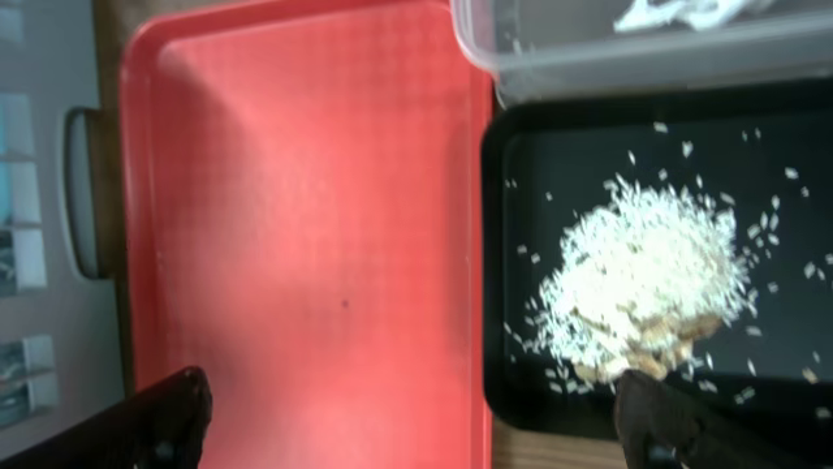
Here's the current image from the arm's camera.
fingertip-to-black tray at (556, 143) lateral offset	right by 3.5in
Wrist image vertical direction from the gripper axis for the black tray at (556, 143)	up
forward reach from the gripper tips to the black tray at (556, 143)	7.5in
